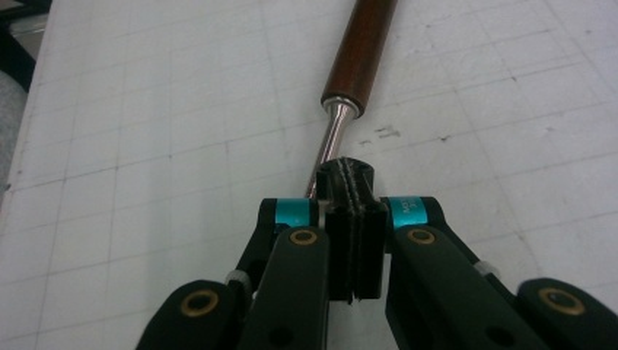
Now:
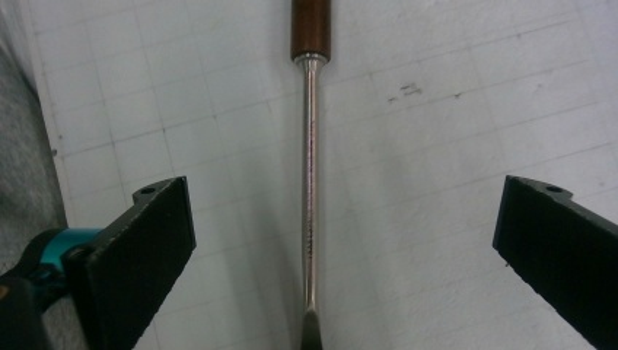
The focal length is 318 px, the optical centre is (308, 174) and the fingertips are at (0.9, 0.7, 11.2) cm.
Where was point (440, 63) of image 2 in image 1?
[422, 106]
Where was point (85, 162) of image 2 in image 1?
[32, 197]
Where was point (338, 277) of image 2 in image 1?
out of view
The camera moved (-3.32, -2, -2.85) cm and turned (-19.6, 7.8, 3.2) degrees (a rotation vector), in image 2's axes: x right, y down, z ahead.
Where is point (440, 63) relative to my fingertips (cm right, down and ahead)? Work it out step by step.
In image 1: (422, 106)
Lens distortion: small
Corrected for the turn = (422, 106) rotated by (19.6, -7.8, -3.2) degrees = (380, -23)
Shift in y = -23 - 63 = -86 px
Pixels from centre = -23 - 174 = -197 px
Depth = (focal length * move down - pixels from centre * move ahead) / shift = (318 * (-2) - (-197) * (-2.85)) / (-86) = (-636 - 561.45) / (-86) = -1197.45 / (-86) = 13.9 cm
Right of the camera = (x - centre x) * depth / focal length = (440 - 308) * 13.9 / 318 = 5.8 cm
Down from the camera = (y - centre y) * depth / focal length = (63 - 174) * 13.9 / 318 = -4.9 cm
Offset = (right, down, depth) - fingertips = (5.8, -4.9, 13.9) - (0.9, 0.7, 11.2) = (4.9, -5.6, 2.7) cm
If I closed now, would that point be between the fingertips? no
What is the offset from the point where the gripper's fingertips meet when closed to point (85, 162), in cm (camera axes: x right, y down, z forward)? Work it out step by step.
In image 1: (32, 197)
Lens distortion: small
Corrected for the turn = (32, 197) rotated by (19.6, -7.8, -3.2) degrees = (-66, 101)
Shift in x = -66 - 85 = -151 px
Pixels from centre = -66 - 308 = -374 px
Depth = (focal length * move right - pixels from centre * move ahead) / shift = (318 * (-3.32) - (-374) * (-2.85)) / (-151) = (-1055.76 - 1065.9) / (-151) = -2121.66 / (-151) = 14.1 cm
Right of the camera = (x - centre x) * depth / focal length = (85 - 308) * 14.1 / 318 = -9.9 cm
Down from the camera = (y - centre y) * depth / focal length = (162 - 174) * 14.1 / 318 = -0.5 cm
Offset = (right, down, depth) - fingertips = (-9.9, -0.5, 14.1) - (0.9, 0.7, 11.2) = (-10.8, -1.2, 2.9) cm
If I closed now, would that point be between the fingertips? no
